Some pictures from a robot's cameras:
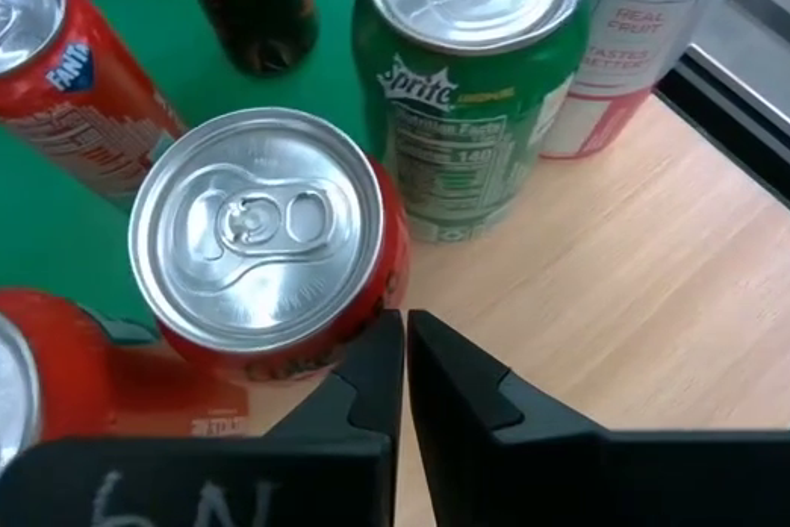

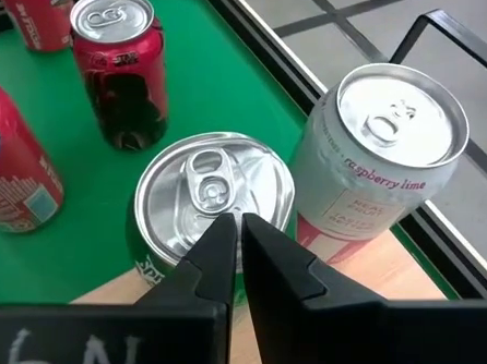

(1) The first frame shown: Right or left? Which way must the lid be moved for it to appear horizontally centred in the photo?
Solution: right
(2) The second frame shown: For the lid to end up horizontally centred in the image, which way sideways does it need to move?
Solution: left
